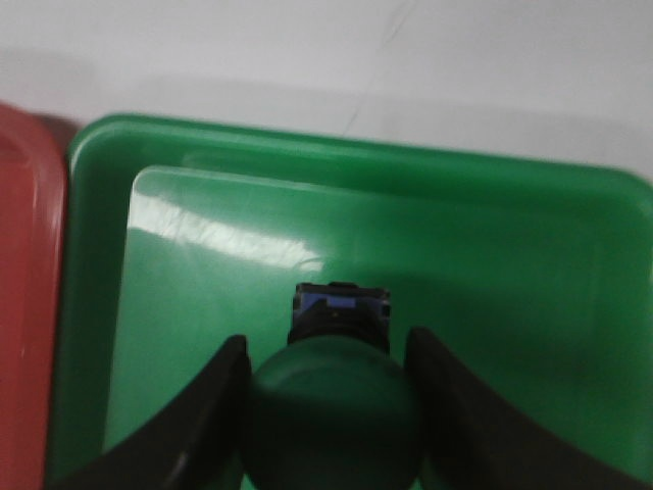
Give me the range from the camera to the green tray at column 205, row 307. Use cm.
Around 23.5 centimetres.
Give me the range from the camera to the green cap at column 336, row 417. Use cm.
Around 9.2 centimetres.
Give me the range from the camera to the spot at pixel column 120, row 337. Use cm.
Around 23.6 centimetres.
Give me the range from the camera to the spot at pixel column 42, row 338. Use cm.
Around 20.5 centimetres.
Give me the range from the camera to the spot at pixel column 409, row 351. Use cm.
Around 11.0 centimetres.
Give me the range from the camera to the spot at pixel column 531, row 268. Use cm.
Around 22.9 centimetres.
